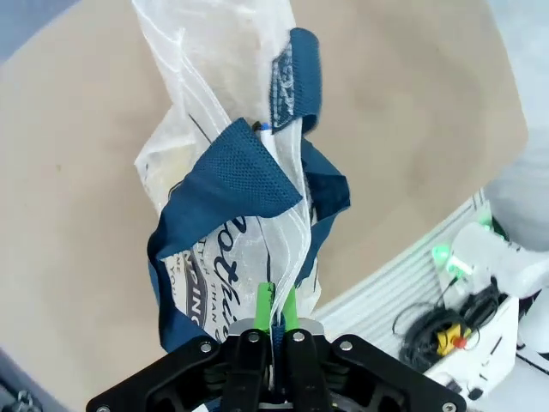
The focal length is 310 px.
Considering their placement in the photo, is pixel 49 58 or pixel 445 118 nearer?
pixel 49 58

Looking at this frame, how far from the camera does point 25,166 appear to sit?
322 millimetres

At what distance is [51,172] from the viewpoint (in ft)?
1.11

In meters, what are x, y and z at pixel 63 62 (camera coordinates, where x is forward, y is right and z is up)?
(0.301, -0.288, 0.213)

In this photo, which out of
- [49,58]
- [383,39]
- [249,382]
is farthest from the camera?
[383,39]

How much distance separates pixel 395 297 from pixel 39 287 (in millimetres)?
773

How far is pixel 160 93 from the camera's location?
0.35m

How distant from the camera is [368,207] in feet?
1.57

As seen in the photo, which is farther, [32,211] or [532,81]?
[532,81]

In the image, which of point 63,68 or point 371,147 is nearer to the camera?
point 63,68

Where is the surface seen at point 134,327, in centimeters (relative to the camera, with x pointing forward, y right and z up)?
(43.2, -23.0, -16.6)

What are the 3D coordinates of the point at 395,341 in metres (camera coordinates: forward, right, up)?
(0.803, 0.329, -0.342)

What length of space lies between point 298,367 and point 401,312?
0.78 metres

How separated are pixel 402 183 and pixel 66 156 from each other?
0.51 metres

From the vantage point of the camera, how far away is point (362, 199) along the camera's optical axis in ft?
1.55

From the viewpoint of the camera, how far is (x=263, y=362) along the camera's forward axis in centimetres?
9.4

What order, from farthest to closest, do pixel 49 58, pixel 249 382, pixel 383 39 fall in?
pixel 383 39 → pixel 49 58 → pixel 249 382

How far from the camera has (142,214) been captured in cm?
39.1

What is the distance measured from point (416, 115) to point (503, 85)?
0.29m

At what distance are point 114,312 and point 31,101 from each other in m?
0.34

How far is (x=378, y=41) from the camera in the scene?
40.8cm

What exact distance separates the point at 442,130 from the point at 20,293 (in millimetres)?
763

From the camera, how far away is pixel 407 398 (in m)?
0.07
